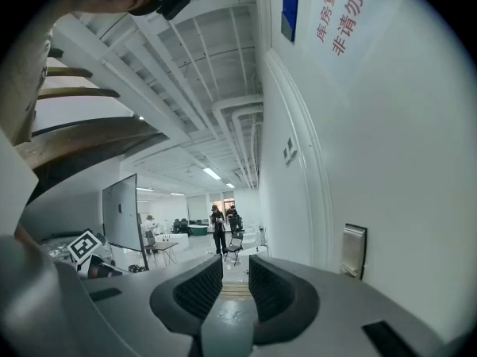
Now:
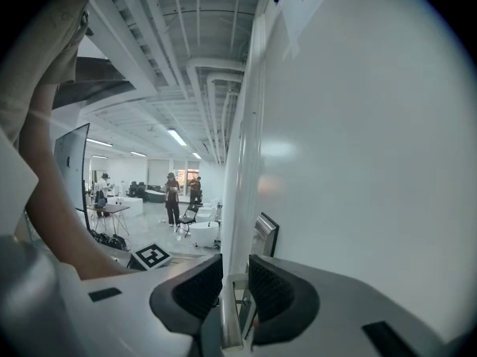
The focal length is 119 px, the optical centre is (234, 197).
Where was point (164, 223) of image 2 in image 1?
[211, 254]
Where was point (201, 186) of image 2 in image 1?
[239, 213]
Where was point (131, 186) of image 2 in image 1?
[174, 223]
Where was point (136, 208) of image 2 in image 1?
[182, 243]
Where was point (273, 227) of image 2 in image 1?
[361, 231]
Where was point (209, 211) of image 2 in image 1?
[254, 236]
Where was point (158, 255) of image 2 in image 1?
hidden
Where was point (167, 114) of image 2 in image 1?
[200, 155]
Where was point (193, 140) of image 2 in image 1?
[225, 173]
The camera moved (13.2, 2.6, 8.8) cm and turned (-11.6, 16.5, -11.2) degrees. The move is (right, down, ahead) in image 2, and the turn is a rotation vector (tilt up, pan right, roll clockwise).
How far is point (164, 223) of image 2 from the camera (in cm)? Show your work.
In image 1: (211, 254)
Lens distortion: too large to triangulate
Depth by eye ≈ 348.2 cm
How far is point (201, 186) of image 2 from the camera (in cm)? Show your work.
In image 1: (239, 213)
Lens distortion: small
With the camera's turn undone = (239, 213) rotated by (11.6, -16.5, 11.2) degrees = (203, 186)
Disparity in x = 203 − 201 = 2 px, too small to triangulate
Depth by eye ≈ 424.8 cm
